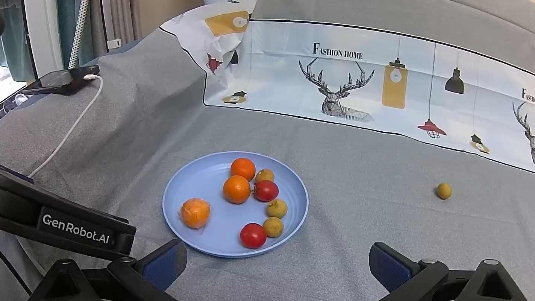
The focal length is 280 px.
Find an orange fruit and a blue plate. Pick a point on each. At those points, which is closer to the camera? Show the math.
Orange fruit: at (236, 189), depth ~ 37.6 cm
Blue plate: at (202, 177), depth ~ 41.9 cm
Depths: 37.6 < 41.9
Answer: orange fruit
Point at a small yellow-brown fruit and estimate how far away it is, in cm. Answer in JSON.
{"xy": [273, 226], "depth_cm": 34.3}
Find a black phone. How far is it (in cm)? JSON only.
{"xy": [65, 82], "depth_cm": 30.2}
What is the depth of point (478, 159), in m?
0.52
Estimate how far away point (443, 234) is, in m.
0.36
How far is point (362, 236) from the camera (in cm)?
36.2
